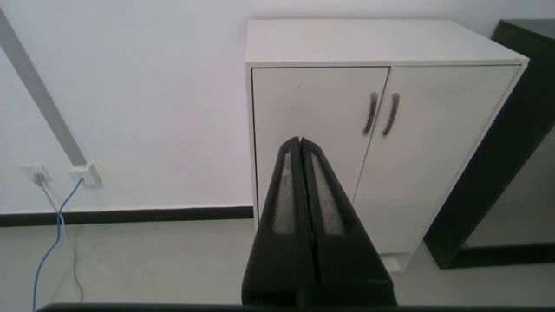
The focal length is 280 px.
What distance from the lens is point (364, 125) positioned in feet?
2.15

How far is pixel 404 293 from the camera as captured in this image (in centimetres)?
109.9

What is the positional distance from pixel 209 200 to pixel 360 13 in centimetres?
91.6

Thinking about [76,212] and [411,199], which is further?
[76,212]

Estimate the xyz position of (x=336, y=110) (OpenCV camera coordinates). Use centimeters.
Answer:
(13.1, -10.8, 62.0)

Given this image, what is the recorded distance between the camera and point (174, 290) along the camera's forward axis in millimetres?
1093

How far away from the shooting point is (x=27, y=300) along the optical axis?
3.493 ft

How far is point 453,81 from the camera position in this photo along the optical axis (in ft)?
1.97

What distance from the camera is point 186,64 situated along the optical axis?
857 mm

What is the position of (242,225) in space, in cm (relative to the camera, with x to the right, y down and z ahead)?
(-15.3, 29.5, 128.7)

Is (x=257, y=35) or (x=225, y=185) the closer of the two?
(x=257, y=35)

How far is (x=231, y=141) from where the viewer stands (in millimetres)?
1051

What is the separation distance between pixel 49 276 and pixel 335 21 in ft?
4.56

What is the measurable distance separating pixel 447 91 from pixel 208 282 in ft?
3.36

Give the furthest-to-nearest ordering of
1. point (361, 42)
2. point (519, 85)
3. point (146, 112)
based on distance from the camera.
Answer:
point (146, 112) → point (519, 85) → point (361, 42)

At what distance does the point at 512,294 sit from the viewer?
110.6cm

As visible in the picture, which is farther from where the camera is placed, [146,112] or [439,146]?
[146,112]

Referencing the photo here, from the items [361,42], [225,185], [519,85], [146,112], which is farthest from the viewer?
[225,185]

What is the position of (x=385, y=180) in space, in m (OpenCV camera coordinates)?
(0.301, 0.057, 0.786)

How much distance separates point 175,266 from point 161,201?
28.0cm

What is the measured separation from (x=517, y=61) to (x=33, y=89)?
1.25 metres

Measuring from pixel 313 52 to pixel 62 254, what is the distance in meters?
1.29

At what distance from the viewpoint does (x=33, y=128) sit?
3.167ft
